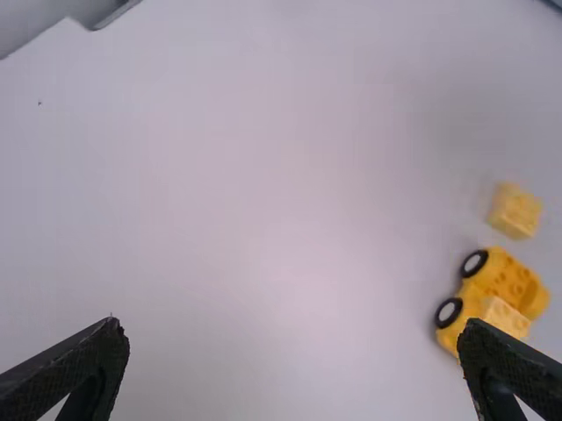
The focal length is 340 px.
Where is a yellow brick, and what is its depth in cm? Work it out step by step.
Position in the image: (515, 210)
Opposite edges: (508, 236), (523, 190)
Size in pixels = sqrt((523 - 508)^2 + (236 - 190)^2) = 48 px
True size: about 4.3 cm
Distance = focal length * true size / size in pixels = 340 * 4.3 / 48 = 30.5 cm
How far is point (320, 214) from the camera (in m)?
0.29
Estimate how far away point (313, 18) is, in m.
0.35
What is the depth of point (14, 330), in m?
0.23
